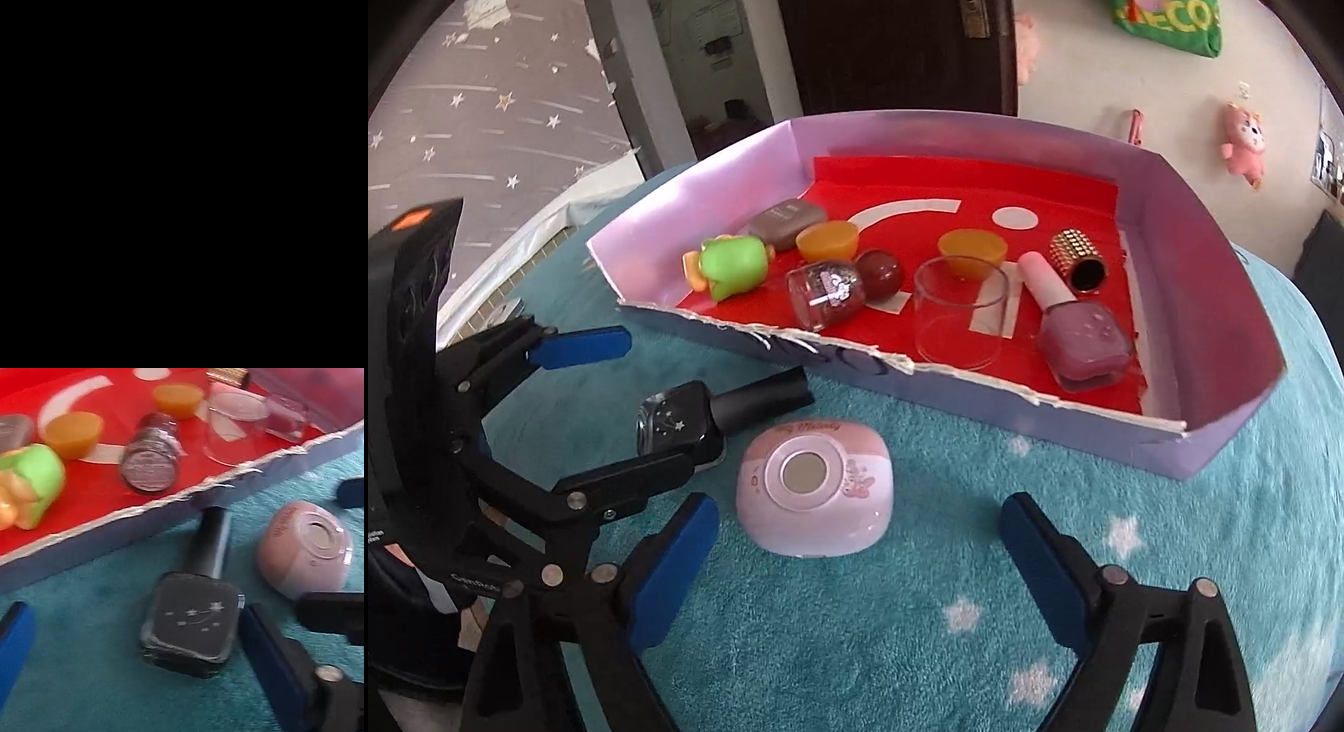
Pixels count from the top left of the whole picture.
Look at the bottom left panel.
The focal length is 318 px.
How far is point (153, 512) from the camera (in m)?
0.117
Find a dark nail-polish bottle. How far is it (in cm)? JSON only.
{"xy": [192, 630], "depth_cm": 10.4}
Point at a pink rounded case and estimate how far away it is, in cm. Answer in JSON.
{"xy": [304, 552], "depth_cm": 11.7}
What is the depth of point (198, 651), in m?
0.099
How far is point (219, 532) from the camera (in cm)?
13.6
